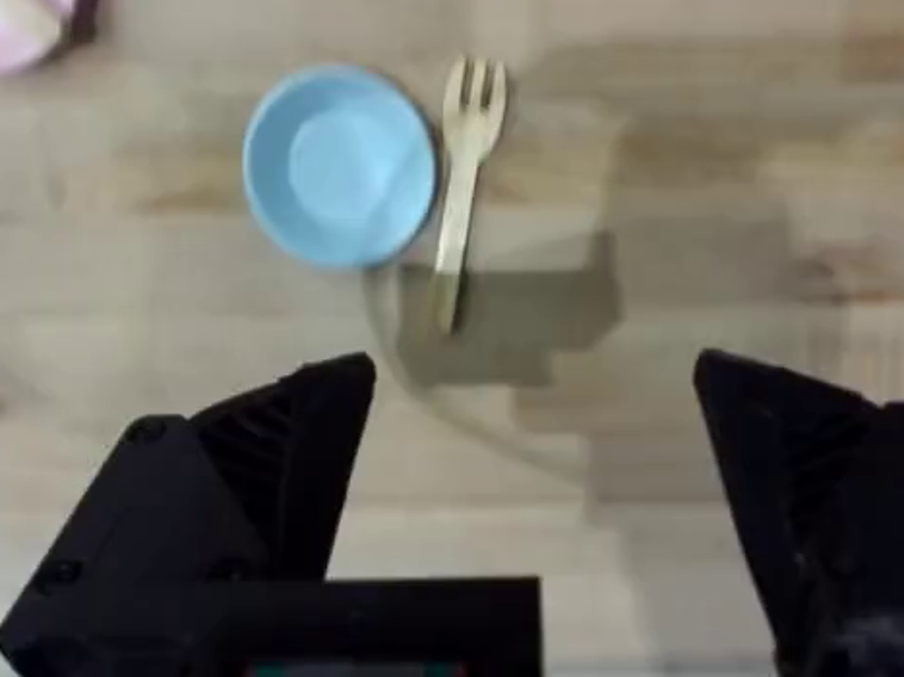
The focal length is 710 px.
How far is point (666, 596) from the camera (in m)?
0.335
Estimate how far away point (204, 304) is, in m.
0.311
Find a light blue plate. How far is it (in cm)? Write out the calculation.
Pixel: (337, 167)
Edge pixels: (339, 68), (339, 265)
Span in pixels = 265 - 68 = 197 px
Actual span ≈ 8.0 cm
Distance = focal length × actual span / span in pixels = 710 × 8.0 / 197 = 28.8 cm
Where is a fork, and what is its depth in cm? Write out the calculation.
Pixel: (475, 103)
Edge pixels: (437, 328), (482, 61)
Span in pixels = √((482 - 437)² + (328 - 61)²) = 271 px
Actual span ≈ 11.3 cm
Distance = focal length × actual span / span in pixels = 710 × 11.3 / 271 = 29.6 cm
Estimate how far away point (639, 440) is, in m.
0.320
